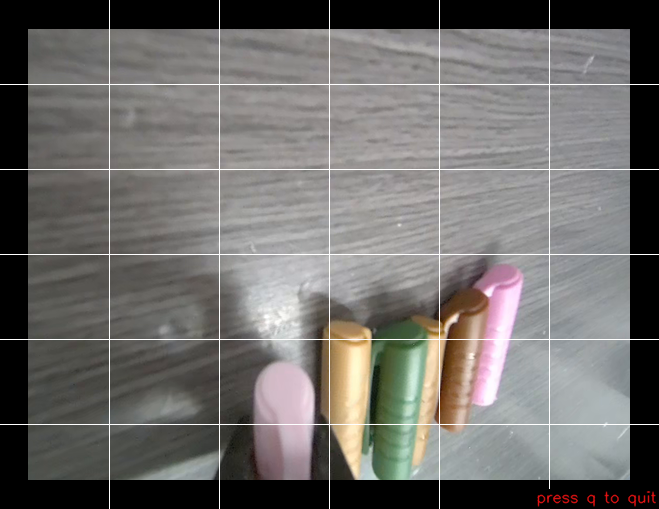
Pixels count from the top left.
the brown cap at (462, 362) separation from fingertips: 7.4 centimeters.
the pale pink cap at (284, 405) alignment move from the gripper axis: Right by 0.2 centimeters; up by 2.8 centimeters.
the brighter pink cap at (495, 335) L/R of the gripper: Right.
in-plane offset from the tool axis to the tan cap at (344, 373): Right by 1.8 centimeters; up by 1.6 centimeters.
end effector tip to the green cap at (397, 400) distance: 3.9 centimeters.
